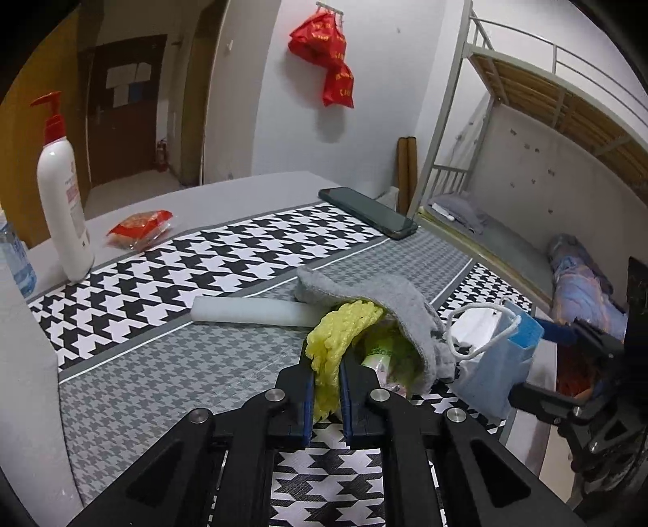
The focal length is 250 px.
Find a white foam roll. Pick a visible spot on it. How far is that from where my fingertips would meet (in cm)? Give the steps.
Where the fingertips would meet: pixel (325, 347), depth ~ 13.1 cm
White foam roll: pixel (247, 314), depth ~ 17.8 cm
Ahead = object depth - fingertip depth = 17.8 - 13.1 = 4.7 cm
Right of the fingertips ~ -5.8 cm
Down from the fingertips ~ -1.1 cm
Straight-line distance = sqrt(ahead**2 + right**2 + down**2) = sqrt(4.7**2 + (-5.8)**2 + (-1.1)**2) = 7.5 cm
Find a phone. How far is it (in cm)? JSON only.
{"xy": [366, 212], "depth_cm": 36.3}
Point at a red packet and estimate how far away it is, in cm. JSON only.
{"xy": [139, 227], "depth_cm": 21.5}
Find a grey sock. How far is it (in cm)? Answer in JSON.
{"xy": [388, 300], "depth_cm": 13.5}
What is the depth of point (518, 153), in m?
1.342
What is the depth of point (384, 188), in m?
2.110
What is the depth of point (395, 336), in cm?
13.4
